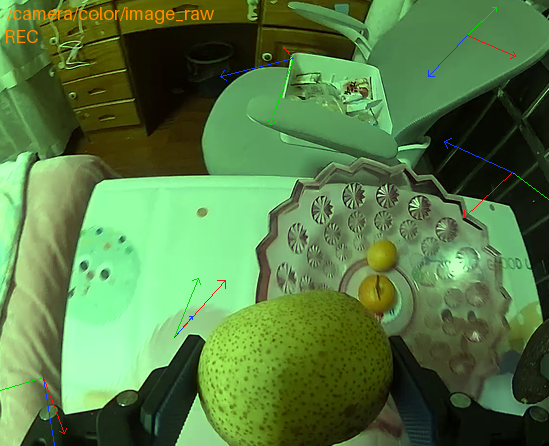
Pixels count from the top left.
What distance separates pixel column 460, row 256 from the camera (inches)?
In camera coordinates, pixel column 460, row 256 has a depth of 11.4 in.
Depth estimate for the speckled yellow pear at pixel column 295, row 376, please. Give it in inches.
Relative to the camera, the speckled yellow pear at pixel column 295, row 376 sits at a depth of 2.8 in.
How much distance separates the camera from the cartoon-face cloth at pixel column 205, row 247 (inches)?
In camera coordinates, the cartoon-face cloth at pixel column 205, row 247 has a depth of 12.3 in.
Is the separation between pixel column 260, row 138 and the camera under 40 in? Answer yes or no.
yes
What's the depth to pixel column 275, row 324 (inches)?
The z-distance from the camera to pixel column 275, row 324 is 3.2 in.
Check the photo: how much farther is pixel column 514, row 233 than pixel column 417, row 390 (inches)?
The depth of pixel column 514, row 233 exceeds that of pixel column 417, row 390 by 11.8 in.
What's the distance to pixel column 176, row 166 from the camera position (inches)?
The range from the camera to pixel column 176, row 166 is 46.5 in.
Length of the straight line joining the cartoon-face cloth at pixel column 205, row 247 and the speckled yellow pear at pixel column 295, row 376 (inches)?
The direct distance between the cartoon-face cloth at pixel column 205, row 247 and the speckled yellow pear at pixel column 295, row 376 works out to 10.0 in.
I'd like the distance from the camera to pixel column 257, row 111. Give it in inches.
The camera is separated from pixel column 257, row 111 by 15.2 in.
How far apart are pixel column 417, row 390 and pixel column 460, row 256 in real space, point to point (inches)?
Pixel column 417, row 390 and pixel column 460, row 256 sit about 11.0 in from each other.
